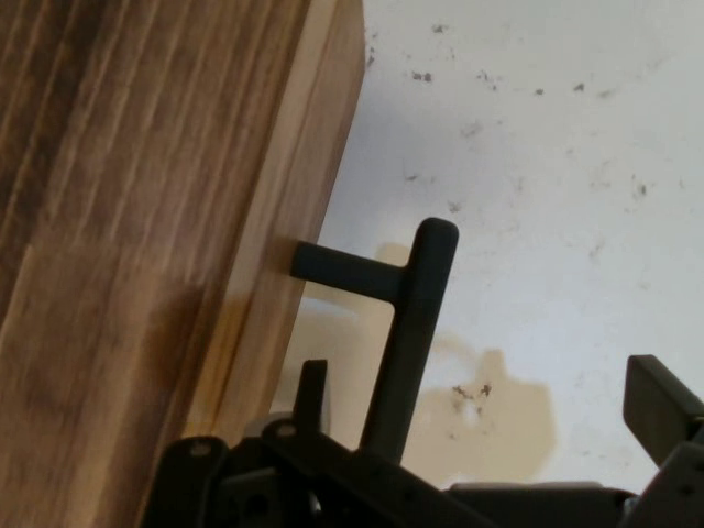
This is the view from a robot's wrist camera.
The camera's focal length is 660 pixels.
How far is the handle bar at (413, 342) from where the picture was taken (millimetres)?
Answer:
234
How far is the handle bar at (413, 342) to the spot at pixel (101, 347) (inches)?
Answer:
4.2
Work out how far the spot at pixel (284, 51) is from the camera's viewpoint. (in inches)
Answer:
7.3
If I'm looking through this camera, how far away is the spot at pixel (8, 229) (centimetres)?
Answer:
17.6
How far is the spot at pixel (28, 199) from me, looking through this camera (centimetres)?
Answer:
17.6
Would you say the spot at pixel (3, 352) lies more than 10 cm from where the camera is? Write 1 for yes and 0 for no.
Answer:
1
